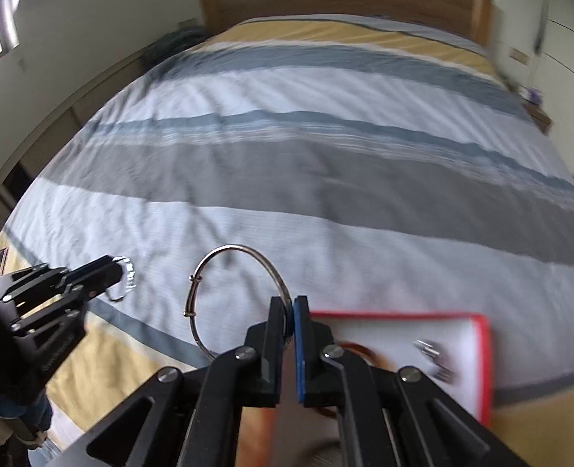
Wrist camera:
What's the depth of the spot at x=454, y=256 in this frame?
Looks like 256 millimeters.
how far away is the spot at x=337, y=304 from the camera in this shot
Around 246 millimeters.
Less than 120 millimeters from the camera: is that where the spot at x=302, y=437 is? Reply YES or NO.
NO.
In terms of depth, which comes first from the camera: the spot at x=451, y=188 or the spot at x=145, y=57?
The spot at x=451, y=188 is nearer the lens.
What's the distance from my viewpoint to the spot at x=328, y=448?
I'd estimate 164 millimeters.
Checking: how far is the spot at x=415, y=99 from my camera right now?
Roughly 500 millimeters.
